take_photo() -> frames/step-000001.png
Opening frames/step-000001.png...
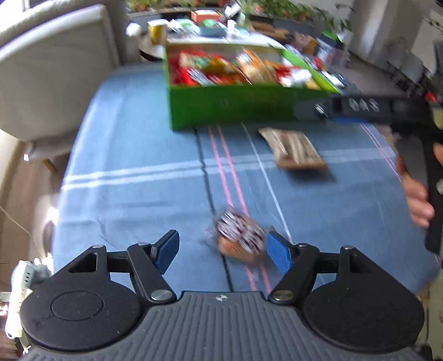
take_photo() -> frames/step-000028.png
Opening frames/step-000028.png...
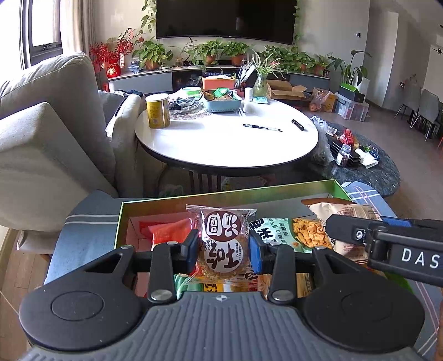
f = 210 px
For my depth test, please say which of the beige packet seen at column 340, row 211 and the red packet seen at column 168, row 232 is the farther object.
the red packet
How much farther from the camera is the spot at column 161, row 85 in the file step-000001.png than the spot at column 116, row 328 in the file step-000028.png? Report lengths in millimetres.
314 mm
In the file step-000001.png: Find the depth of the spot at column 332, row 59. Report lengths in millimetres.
about 2097 mm
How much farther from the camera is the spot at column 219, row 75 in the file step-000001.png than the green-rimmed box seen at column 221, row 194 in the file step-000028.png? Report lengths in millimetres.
48 mm
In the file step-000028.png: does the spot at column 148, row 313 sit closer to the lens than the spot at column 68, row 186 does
yep
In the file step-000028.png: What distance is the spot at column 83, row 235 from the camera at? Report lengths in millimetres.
about 247 mm
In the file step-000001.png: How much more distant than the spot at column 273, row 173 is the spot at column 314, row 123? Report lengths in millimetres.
about 78 mm
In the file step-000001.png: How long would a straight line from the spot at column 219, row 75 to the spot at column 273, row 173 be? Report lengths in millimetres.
about 168 mm
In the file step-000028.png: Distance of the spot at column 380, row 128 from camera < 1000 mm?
nope
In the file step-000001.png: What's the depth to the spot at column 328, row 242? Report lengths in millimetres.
about 205 mm
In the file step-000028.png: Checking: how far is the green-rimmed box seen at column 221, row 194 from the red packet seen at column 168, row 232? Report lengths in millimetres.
about 72 mm
